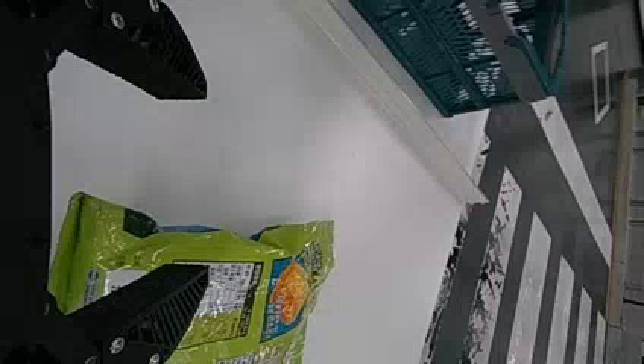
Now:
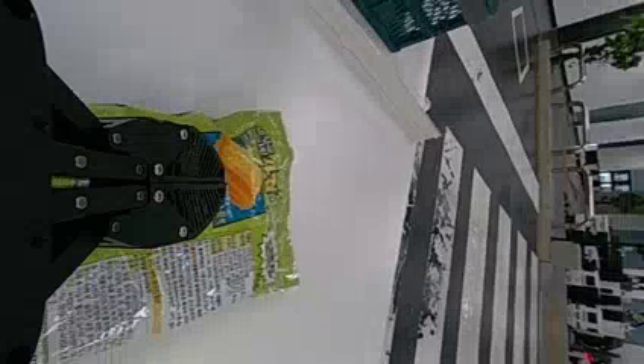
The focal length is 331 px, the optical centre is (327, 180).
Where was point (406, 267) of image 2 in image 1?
[447, 309]
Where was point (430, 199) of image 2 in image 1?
[481, 242]
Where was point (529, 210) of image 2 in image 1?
[598, 263]
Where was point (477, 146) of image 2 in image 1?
[539, 191]
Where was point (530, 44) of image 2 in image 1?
[613, 82]
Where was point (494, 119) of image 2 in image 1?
[561, 161]
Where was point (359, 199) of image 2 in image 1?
[396, 262]
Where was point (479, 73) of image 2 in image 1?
[548, 113]
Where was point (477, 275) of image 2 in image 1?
[528, 329]
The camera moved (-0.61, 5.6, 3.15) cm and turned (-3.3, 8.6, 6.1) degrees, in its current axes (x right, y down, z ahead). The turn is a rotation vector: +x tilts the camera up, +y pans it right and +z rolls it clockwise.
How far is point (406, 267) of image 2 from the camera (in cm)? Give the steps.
Same point in image 1: (447, 309)
Lens distortion: small
Without the rotation = (447, 309) rotated by (3.3, -8.6, -6.1) degrees = (403, 272)
Parallax in y = 272 - 267 = 5 px, too small to triangulate
Estimated depth ≈ 207.3 cm
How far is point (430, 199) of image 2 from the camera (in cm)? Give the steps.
Same point in image 1: (481, 242)
Lens distortion: small
Without the rotation = (481, 242) rotated by (3.3, -8.6, -6.1) degrees = (428, 206)
Parallax in y = 206 - 199 = 7 px, too small to triangulate
Estimated depth ≈ 240.8 cm
